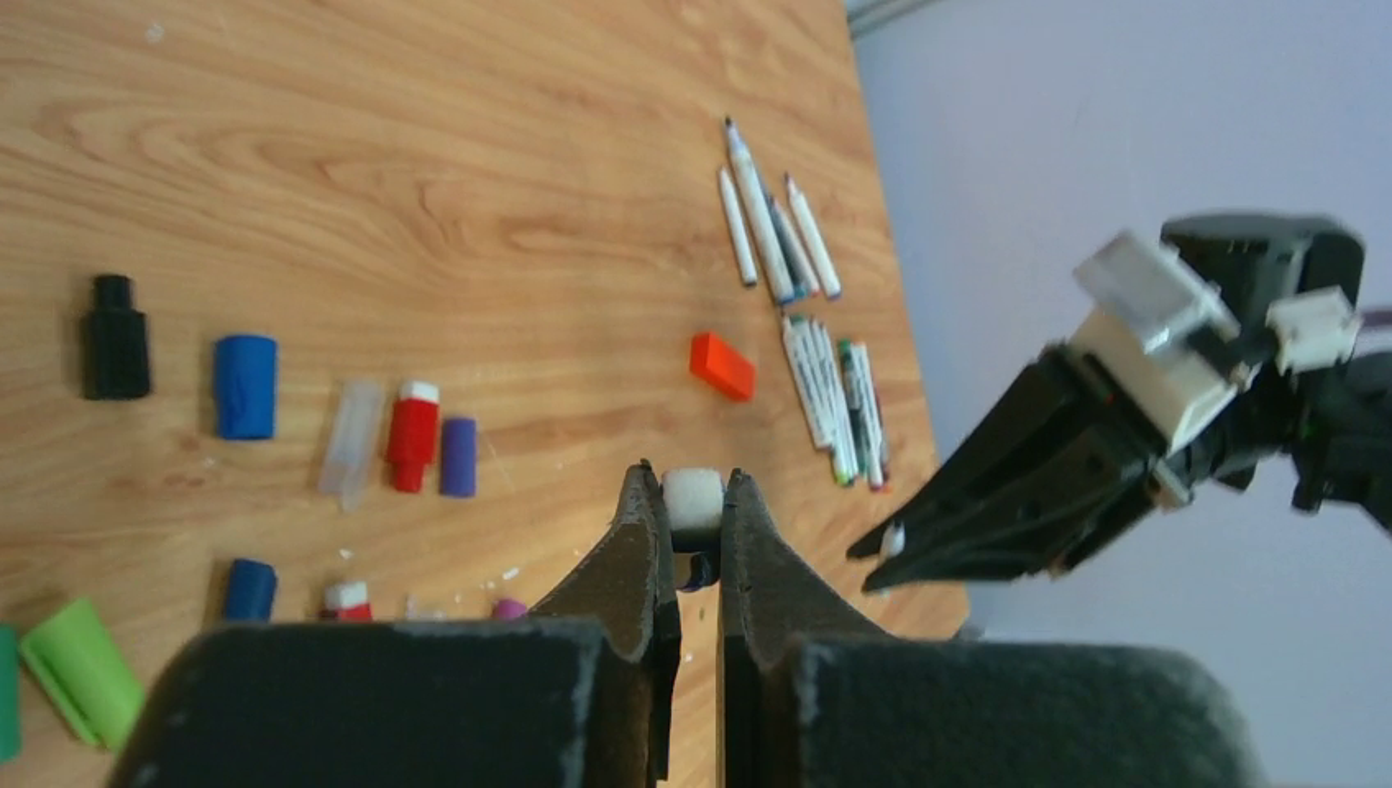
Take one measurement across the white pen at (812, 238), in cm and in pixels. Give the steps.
True span ≈ 10.7 cm
Opposite edges: (788, 175), (836, 297)
Span in pixels = √((836 − 788)² + (297 − 175)²) = 131 px
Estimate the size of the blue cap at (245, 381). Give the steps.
True span ≈ 3.1 cm
Opposite edges: (245, 335), (245, 439)
Span in pixels = 439 − 335 = 104 px
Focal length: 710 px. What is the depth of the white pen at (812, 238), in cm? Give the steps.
Depth = focal length × true span ÷ span in pixels = 710 × 10.7 ÷ 131 = 58.0 cm
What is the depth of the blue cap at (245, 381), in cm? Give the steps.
Depth = focal length × true span ÷ span in pixels = 710 × 3.1 ÷ 104 = 21.2 cm
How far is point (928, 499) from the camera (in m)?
0.314
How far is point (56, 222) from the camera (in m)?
0.191
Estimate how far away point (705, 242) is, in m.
0.461
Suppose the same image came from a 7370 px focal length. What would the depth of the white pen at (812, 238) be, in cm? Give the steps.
Depth = focal length × true span ÷ span in pixels = 7370 × 10.7 ÷ 131 = 602.0 cm
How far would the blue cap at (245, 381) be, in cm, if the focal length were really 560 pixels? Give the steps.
Depth = focal length × true span ÷ span in pixels = 560 × 3.1 ÷ 104 = 16.7 cm
